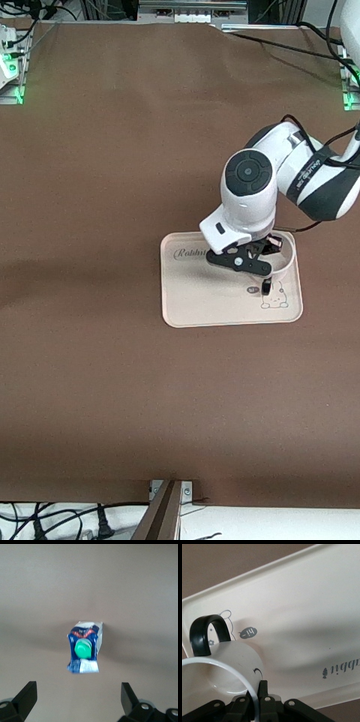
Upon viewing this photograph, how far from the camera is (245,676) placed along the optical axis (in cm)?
12.3

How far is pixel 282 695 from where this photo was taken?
23.0cm

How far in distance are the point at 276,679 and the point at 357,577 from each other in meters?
0.186

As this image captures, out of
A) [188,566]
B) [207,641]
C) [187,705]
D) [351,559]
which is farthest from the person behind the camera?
[188,566]

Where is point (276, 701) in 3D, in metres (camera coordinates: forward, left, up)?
(0.123, -0.004, -0.060)

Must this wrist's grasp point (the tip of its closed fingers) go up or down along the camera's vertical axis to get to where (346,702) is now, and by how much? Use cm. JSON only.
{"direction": "down", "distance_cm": 4.4}

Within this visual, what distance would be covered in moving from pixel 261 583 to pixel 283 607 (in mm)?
48

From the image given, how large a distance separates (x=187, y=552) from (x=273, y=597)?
14.5 centimetres

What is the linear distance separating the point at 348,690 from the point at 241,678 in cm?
18.2

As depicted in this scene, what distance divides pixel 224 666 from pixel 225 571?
152 mm

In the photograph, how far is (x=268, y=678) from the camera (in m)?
0.228

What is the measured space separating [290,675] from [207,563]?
211mm

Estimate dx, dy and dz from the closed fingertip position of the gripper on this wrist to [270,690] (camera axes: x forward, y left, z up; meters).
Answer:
(0.068, -0.013, -0.030)

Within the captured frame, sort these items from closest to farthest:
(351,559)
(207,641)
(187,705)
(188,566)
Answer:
(207,641) < (187,705) < (351,559) < (188,566)

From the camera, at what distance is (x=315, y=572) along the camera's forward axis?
0.652 feet

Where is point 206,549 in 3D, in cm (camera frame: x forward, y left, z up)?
(20.8, 9.4, 12.2)

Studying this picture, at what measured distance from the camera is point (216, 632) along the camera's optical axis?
0.170 meters

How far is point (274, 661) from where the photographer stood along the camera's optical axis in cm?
22.3

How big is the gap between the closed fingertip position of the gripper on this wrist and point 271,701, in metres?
0.051

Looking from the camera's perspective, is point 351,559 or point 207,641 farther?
point 351,559

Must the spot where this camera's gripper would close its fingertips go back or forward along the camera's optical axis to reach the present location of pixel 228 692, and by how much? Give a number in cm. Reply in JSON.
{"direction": "forward", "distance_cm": 3.7}

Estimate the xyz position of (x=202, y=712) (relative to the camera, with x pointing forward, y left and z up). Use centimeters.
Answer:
(9.9, 4.8, -5.6)

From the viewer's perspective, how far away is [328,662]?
217 millimetres

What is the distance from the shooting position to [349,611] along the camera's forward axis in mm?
203

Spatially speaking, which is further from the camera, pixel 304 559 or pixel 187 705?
pixel 304 559

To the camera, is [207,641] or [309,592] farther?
[309,592]

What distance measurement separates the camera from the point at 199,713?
98mm
